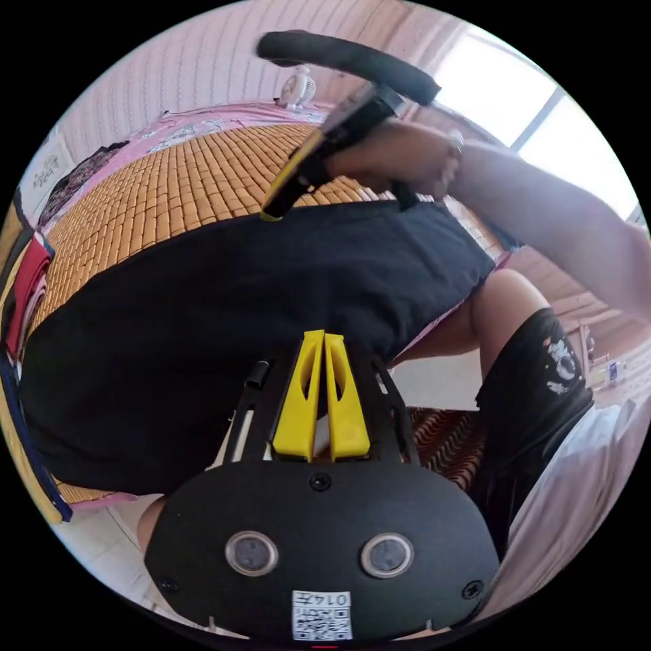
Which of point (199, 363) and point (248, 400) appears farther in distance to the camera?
point (199, 363)

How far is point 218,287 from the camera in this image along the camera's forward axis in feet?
0.691

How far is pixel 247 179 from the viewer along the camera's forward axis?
33.0 centimetres

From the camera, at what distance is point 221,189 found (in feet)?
0.986

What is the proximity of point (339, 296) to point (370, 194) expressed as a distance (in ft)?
1.084

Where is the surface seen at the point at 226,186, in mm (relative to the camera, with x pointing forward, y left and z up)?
(308, 218, 315)

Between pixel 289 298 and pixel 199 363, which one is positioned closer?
pixel 199 363

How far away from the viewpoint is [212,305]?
0.202 m

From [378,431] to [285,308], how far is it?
0.189m

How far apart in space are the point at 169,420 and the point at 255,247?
0.242 meters

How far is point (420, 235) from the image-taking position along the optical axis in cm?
36.2

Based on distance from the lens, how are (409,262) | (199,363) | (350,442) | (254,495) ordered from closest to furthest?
(254,495), (350,442), (199,363), (409,262)

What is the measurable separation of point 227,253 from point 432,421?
58.7cm

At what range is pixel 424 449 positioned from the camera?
1.179 ft

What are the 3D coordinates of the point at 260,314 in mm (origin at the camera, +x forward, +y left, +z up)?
(216, 79, 20)

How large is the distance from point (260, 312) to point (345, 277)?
127 millimetres

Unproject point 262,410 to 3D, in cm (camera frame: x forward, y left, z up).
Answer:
(7.1, 2.6, -3.2)

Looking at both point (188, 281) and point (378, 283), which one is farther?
point (378, 283)

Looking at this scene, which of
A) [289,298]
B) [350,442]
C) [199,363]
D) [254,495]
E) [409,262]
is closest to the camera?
[254,495]

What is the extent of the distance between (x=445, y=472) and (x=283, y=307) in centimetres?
41.2

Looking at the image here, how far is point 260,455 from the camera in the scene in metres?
0.055

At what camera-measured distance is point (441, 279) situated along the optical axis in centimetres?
32.9

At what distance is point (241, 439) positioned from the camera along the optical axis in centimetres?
6.1
